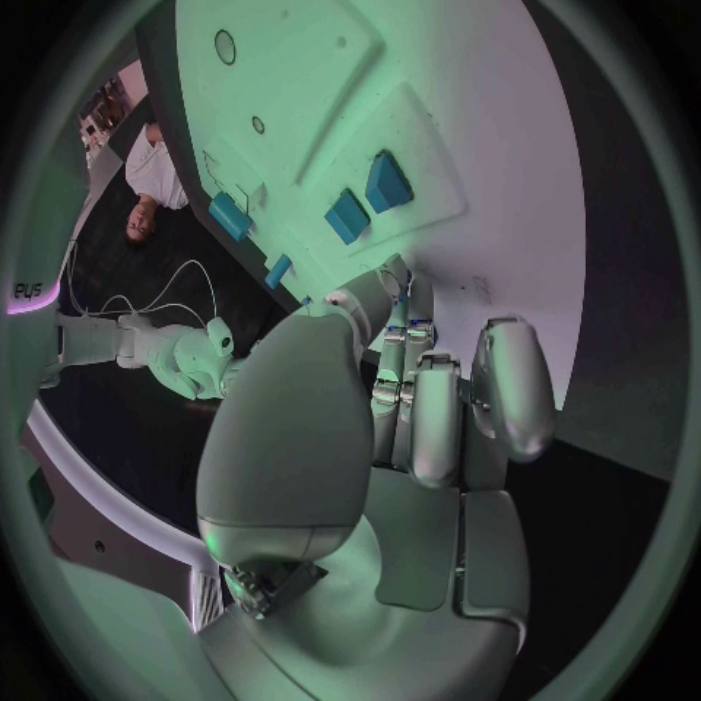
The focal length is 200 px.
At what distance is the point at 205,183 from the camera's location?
224 millimetres

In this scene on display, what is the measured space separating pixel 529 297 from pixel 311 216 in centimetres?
16.9

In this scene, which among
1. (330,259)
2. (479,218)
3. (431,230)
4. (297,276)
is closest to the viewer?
(479,218)

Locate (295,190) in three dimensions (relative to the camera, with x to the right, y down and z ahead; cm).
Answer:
(-4.9, -10.9, 14.2)

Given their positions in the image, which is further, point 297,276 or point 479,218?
point 297,276

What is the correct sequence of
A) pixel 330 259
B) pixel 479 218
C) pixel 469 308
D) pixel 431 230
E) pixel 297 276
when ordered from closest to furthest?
pixel 479 218, pixel 431 230, pixel 469 308, pixel 330 259, pixel 297 276

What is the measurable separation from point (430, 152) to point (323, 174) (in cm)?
7.7

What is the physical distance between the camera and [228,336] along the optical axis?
0.321 metres

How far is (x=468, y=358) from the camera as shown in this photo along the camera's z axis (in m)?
0.178

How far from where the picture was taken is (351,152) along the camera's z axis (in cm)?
8.6

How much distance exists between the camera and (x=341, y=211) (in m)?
0.105

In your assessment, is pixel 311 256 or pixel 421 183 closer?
pixel 421 183

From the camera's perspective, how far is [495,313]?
11.4 centimetres

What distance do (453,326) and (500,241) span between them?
84 millimetres

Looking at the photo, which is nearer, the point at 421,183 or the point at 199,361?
the point at 421,183

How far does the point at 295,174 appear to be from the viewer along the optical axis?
0.117m

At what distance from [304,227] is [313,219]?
2.5 cm

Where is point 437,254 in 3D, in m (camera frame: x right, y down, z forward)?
(0.052, -0.049, 0.114)

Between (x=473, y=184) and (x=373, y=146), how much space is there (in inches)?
1.96

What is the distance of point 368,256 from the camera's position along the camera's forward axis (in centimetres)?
15.7

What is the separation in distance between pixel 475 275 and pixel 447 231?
0.093 ft

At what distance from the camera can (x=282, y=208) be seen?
0.174m

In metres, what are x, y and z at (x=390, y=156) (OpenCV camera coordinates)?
(0.017, -0.074, 0.076)
